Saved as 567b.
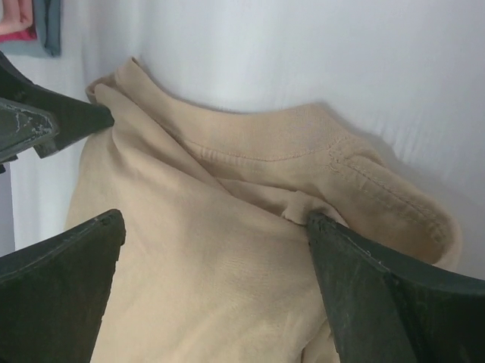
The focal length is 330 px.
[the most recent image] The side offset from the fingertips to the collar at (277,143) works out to 1.1 in to the right.
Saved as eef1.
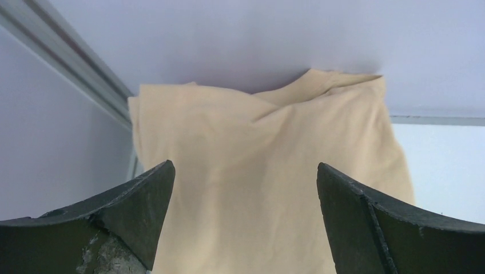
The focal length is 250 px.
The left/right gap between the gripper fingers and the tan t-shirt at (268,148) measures 0.9 in to the right.
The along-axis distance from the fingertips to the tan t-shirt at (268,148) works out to 2.8 in.
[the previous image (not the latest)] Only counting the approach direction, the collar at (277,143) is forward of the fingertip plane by 1.3 in.
